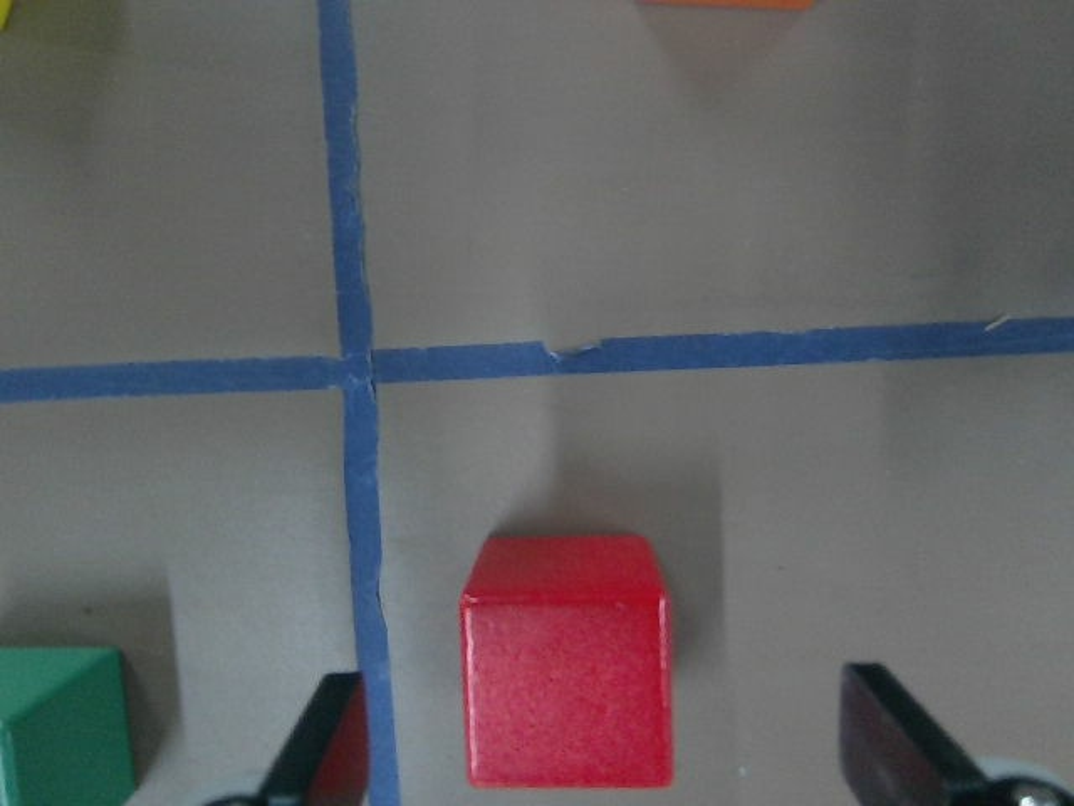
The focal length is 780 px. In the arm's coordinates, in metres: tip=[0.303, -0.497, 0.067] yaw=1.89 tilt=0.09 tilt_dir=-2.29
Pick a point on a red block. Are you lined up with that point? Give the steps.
Red block: pixel (564, 613)
Going straight down, the gripper lands at: (595, 644)
Gap right in the picture ≈ -0.007 m
Gap up in the picture ≈ 0.008 m
Picture right, in the arm's axes = (cos(yaw), sin(yaw)) = (cos(1.89), sin(1.89)) = (-0.314, 0.949)
Picture up, in the arm's axes = (-sin(yaw), cos(yaw)) = (-0.949, -0.314)
Move = gap right × picture right + gap up × picture up = -0.007 × (-0.314, 0.949) + 0.008 × (-0.949, -0.314) = (-0.005, -0.009) m
New position = tip + move = (0.303, -0.497) + (-0.005, -0.009) = (0.298, -0.506) m
Distance to move = √((-0.005)² + (-0.009)²) = 0.010 m
Lined up (within 0.02 m)? 0.010 < 0.02, so yes
